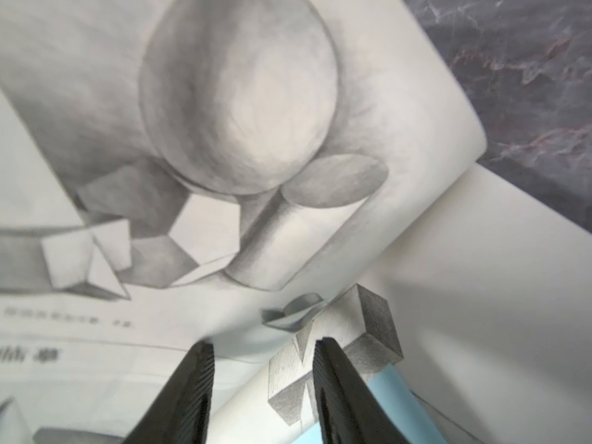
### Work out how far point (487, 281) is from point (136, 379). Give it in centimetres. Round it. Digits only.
13

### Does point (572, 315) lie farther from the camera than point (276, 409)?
no

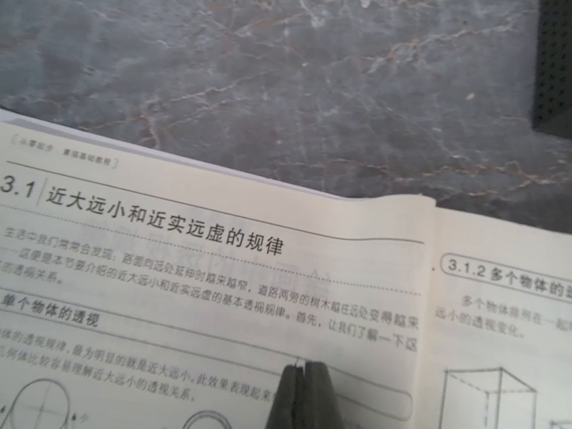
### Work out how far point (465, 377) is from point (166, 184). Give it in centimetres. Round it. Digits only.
12

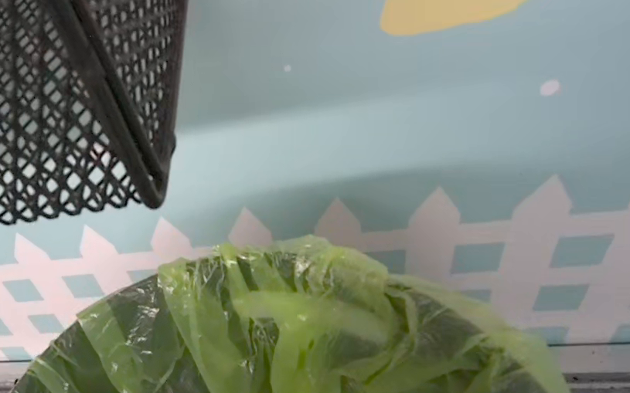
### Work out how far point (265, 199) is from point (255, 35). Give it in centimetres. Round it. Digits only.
11

